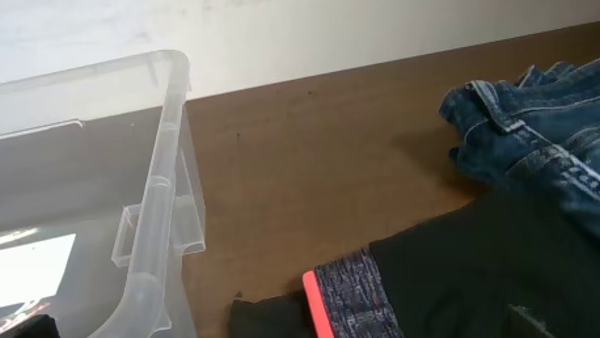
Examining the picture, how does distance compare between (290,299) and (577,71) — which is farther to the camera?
(577,71)

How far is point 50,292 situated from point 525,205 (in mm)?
332

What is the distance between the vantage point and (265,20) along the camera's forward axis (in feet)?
1.842

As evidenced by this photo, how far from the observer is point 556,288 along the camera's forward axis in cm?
23.1

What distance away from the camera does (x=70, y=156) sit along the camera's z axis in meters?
0.352

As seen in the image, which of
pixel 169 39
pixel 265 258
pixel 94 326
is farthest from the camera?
pixel 169 39

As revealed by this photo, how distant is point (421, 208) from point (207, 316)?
18.9 cm

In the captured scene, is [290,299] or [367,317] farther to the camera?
[290,299]

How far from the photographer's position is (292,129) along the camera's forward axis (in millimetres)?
491

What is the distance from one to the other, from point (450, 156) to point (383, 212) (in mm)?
95

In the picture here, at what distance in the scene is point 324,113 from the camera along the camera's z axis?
51.5 centimetres

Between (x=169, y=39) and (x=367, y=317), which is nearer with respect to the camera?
(x=367, y=317)

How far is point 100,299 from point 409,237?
219mm

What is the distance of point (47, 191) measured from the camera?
362 mm

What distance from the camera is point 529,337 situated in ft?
0.265

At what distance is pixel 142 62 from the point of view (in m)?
0.324

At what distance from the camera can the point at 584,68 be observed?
408mm

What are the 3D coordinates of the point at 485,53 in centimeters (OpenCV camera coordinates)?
(25.4, -16.0, 61.5)

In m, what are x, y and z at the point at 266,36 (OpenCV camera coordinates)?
(-0.046, -0.178, 0.574)

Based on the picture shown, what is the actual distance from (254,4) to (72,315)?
1.390 feet

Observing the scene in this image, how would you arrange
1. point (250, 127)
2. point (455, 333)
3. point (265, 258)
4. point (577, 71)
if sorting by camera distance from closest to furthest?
point (455, 333) → point (265, 258) → point (577, 71) → point (250, 127)

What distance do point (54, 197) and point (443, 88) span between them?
0.448m

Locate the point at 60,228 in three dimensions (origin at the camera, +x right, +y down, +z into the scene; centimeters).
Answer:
(-21.8, 5.4, 36.8)
